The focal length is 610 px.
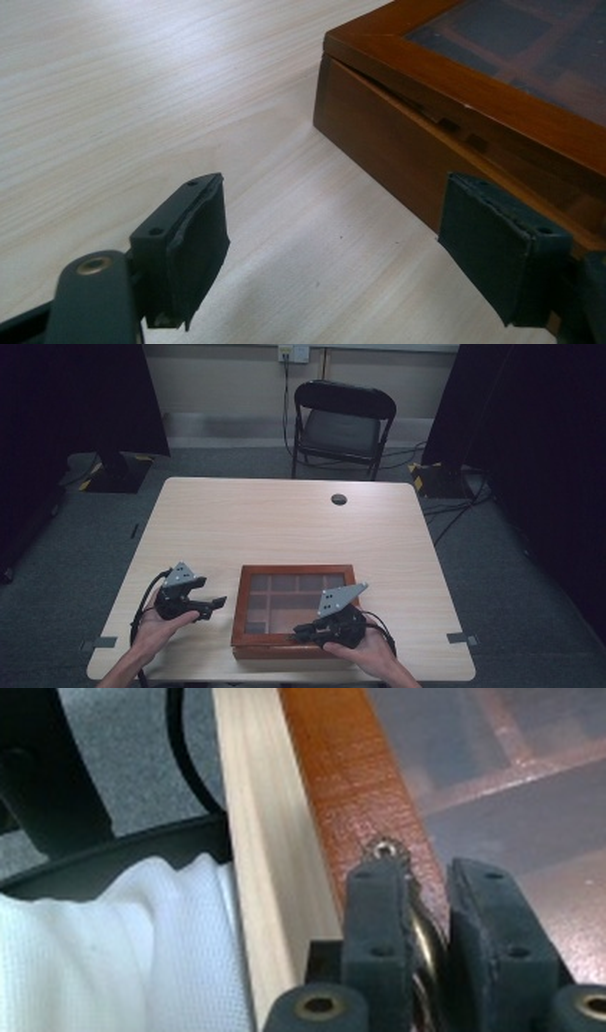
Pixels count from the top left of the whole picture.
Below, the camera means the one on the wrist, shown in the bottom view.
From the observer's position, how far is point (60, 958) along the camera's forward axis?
0.993 feet

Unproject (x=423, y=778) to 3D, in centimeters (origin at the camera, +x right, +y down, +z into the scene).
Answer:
(3.8, -2.5, 18.5)

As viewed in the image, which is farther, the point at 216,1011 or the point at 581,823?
the point at 216,1011

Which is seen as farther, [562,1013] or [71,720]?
[71,720]

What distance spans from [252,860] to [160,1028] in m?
0.096

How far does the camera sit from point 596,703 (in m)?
0.196

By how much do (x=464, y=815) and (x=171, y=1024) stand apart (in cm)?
17.5

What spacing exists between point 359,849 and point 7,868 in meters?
1.311

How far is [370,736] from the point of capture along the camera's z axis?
18.0cm

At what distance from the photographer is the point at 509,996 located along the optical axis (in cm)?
7.8

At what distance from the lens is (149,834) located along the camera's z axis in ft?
1.531

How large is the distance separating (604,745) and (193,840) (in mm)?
317

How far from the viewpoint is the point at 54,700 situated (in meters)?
0.407

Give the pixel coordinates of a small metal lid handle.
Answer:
(389, 851)

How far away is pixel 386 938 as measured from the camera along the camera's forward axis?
85mm

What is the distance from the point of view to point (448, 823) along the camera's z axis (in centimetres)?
17.8

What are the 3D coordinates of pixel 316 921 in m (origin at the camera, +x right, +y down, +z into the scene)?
(0.006, 0.023, 0.225)

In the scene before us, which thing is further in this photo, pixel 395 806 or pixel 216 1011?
pixel 216 1011
